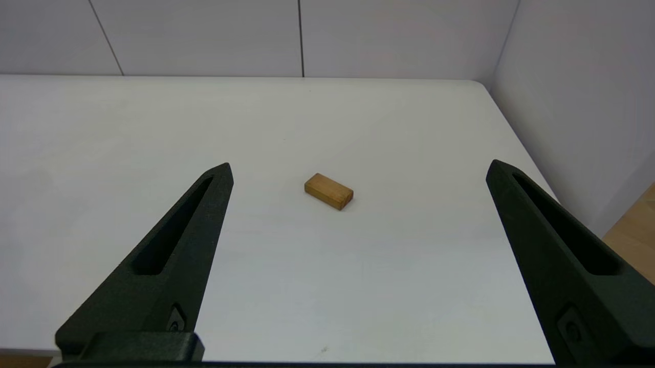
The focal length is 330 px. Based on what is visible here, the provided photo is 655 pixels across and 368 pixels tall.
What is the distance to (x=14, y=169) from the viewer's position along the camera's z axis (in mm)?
460

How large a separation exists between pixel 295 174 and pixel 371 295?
0.199m

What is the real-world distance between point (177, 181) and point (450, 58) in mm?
514

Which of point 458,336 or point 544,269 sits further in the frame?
point 458,336

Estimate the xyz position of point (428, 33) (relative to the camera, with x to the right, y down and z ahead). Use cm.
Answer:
(17.8, -26.7, 58.3)

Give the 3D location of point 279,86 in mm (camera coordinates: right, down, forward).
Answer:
(-96, -195, 654)

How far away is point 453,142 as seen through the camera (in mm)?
497

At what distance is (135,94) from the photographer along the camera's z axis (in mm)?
638

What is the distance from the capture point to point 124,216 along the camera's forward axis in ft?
1.274

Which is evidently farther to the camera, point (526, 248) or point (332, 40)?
point (332, 40)

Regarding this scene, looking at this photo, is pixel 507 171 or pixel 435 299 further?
pixel 435 299

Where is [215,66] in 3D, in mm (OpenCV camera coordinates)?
(-218, -228, 635)

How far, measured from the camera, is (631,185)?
1.089 feet

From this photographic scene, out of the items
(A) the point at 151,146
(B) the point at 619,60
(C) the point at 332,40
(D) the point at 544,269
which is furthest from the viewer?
(C) the point at 332,40

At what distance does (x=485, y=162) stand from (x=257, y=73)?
44.2cm

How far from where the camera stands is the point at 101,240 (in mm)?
361

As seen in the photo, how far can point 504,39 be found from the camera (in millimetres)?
583

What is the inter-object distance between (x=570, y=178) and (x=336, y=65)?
0.421m

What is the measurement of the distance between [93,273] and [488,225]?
42.1cm

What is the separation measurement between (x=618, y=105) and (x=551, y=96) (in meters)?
0.115

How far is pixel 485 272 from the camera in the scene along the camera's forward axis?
1.064 feet

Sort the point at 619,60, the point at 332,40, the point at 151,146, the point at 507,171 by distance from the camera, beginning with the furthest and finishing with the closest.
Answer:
the point at 332,40 > the point at 151,146 > the point at 619,60 > the point at 507,171

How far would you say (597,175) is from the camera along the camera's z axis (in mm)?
371
